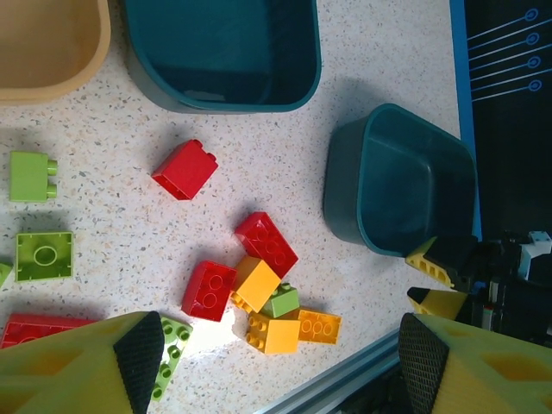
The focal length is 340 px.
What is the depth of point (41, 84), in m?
0.23
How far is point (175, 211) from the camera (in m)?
0.29
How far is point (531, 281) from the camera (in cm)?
30.6
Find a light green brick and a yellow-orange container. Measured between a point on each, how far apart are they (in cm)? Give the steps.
Light green brick: pixel (282, 302), depth ≈ 32.0 cm
Yellow-orange container: pixel (54, 40), depth ≈ 23.9 cm
Offset across the image ≈ 26.7 cm
Depth offset = 32.0 - 23.9 = 8.1 cm
Straight-line distance = sqrt(offset across the image^2 + depth offset^2) = sqrt(26.7^2 + 8.1^2) = 27.9 cm
